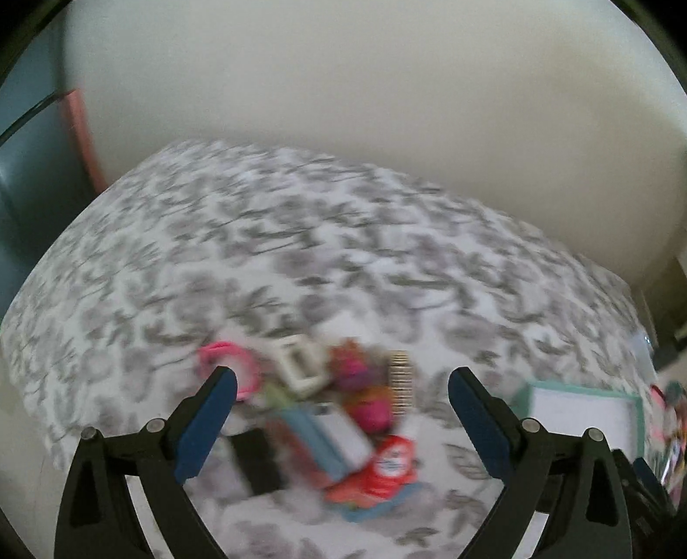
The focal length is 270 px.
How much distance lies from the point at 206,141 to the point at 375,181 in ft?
1.525

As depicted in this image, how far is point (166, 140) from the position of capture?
0.637 metres

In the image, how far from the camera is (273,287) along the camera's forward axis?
0.964 ft

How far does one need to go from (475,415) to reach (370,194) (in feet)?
1.282

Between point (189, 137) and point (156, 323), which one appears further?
point (189, 137)

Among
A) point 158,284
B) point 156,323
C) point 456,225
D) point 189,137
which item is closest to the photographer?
point 156,323

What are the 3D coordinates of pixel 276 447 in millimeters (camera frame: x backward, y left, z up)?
(-190, 57, -142)

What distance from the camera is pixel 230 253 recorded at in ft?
1.058

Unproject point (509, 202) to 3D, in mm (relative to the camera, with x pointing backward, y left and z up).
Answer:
(-446, -330, 158)

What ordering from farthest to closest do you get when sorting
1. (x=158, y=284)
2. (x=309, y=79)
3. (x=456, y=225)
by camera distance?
(x=309, y=79) → (x=456, y=225) → (x=158, y=284)

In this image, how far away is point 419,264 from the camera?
33.1 cm

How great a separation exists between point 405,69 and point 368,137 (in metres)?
0.160

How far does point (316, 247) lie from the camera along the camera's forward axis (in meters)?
0.336

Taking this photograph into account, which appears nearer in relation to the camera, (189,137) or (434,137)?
(434,137)

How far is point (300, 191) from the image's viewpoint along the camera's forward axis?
419 mm

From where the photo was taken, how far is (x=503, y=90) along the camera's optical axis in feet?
1.043

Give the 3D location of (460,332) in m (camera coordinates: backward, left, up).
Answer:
(-0.274, -0.131, -0.058)

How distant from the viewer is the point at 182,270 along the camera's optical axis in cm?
29.8

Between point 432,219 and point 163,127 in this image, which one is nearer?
point 432,219

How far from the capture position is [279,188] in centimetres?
42.0

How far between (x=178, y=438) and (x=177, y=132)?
33.74 inches

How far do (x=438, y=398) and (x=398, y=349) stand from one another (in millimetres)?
64

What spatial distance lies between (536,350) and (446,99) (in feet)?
1.395
